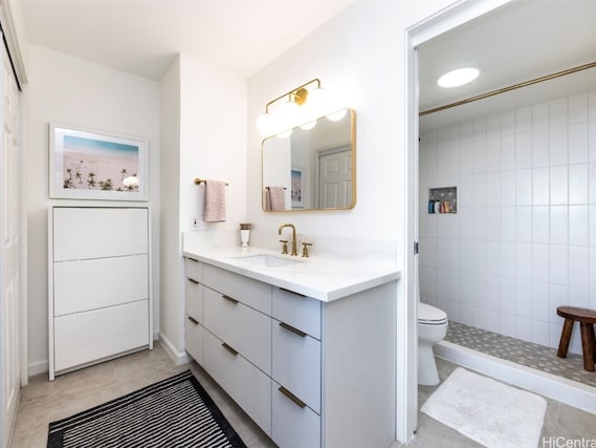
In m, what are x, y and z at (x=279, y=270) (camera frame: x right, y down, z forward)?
(-0.10, 0.23, 1.40)

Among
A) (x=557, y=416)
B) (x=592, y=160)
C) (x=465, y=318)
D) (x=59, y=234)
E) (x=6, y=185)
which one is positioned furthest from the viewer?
(x=465, y=318)

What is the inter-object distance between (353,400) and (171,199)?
194cm

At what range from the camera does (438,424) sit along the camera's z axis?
1541 mm

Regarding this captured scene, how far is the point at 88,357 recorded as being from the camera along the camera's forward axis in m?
2.06

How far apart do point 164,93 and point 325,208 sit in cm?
183

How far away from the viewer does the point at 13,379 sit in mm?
1503

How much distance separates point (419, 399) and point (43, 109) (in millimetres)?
3354

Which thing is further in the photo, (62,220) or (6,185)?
(62,220)

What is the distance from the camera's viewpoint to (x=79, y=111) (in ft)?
7.18

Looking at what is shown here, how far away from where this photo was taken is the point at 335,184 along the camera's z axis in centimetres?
176

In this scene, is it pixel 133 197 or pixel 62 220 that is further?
pixel 133 197

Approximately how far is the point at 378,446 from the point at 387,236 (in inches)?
39.1

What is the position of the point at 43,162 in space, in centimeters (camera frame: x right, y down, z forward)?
(-193, -47, 206)

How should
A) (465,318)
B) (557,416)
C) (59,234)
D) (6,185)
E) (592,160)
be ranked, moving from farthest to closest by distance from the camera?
(465,318) → (592,160) → (59,234) → (557,416) → (6,185)

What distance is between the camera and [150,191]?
2488 mm

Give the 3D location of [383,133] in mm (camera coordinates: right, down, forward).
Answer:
(456, -480, 1477)

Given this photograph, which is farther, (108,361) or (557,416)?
(108,361)

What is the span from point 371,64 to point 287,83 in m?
0.77

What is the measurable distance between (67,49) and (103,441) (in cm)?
265

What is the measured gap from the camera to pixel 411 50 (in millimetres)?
1393

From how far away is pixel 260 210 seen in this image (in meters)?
2.38

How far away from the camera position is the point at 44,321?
2.07 meters
